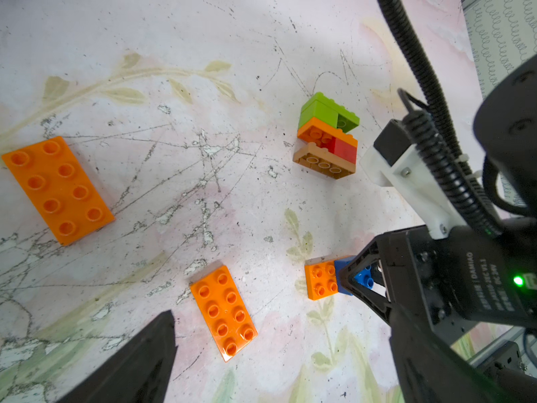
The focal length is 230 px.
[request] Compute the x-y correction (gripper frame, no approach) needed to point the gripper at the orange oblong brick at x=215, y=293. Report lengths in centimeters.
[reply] 5.6 centimetres left and 6.1 centimetres down
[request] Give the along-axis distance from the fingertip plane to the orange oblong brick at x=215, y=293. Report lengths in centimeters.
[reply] 6.9 centimetres
